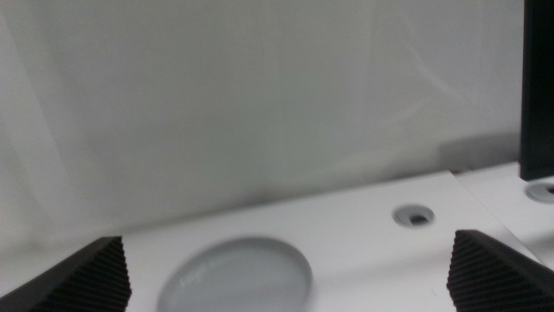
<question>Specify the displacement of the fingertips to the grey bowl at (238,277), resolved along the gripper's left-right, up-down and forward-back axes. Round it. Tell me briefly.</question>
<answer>The move is 6 centimetres to the left, 24 centimetres down and 31 centimetres forward.</answer>
